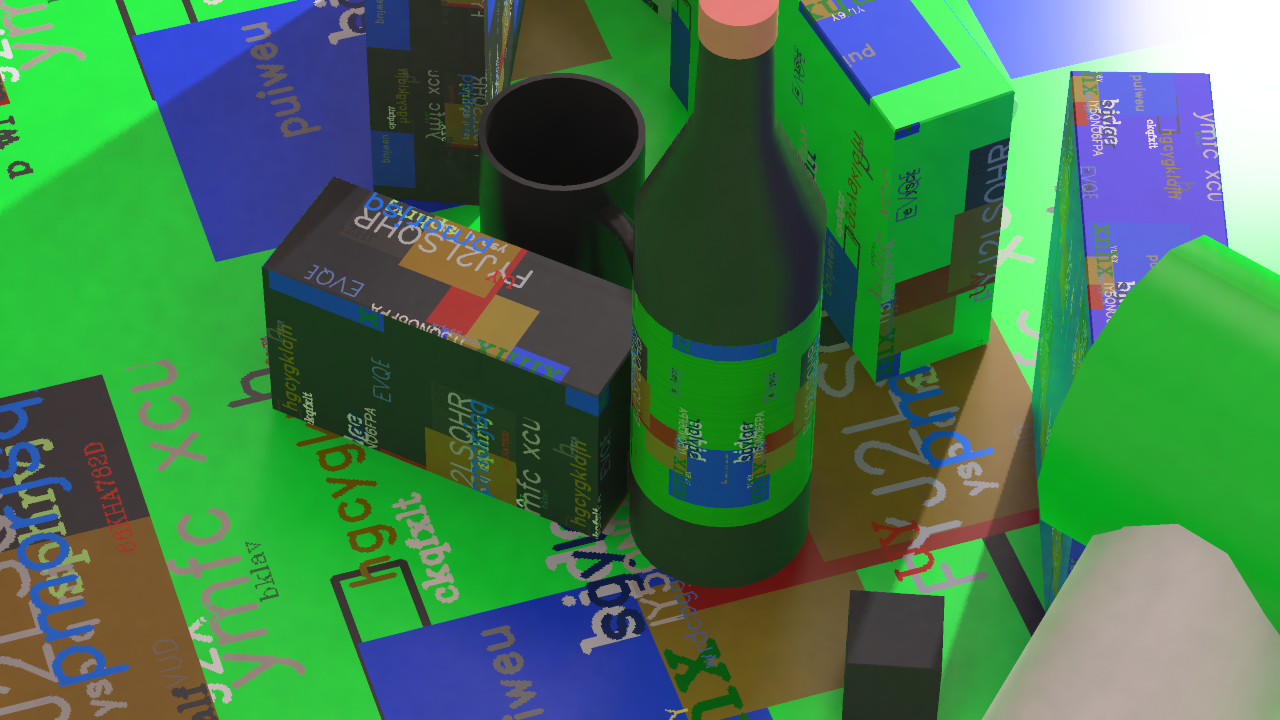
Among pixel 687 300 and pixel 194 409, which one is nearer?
pixel 687 300

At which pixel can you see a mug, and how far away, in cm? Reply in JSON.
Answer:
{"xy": [563, 152], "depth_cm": 190.5}

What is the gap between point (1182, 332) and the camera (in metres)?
1.12

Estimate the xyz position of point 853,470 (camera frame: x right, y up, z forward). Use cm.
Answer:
(9.2, -4.7, 185.6)

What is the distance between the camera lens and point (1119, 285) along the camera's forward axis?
1.66 m

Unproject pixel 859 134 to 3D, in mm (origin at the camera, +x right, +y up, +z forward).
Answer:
(92, 94, 1812)

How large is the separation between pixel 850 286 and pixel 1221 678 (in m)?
0.78

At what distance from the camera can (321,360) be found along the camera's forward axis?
1.83 m

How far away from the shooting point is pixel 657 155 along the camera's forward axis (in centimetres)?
198.3

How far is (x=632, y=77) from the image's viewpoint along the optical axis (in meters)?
2.02

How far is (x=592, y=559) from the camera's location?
5.975 feet

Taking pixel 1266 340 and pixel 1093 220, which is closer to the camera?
pixel 1266 340

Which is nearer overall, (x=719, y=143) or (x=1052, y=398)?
(x=719, y=143)

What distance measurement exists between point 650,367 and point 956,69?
0.624 feet

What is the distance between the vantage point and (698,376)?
171.6cm

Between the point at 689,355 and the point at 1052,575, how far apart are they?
0.19 metres

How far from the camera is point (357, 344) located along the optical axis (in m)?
1.81

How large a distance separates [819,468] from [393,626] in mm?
200
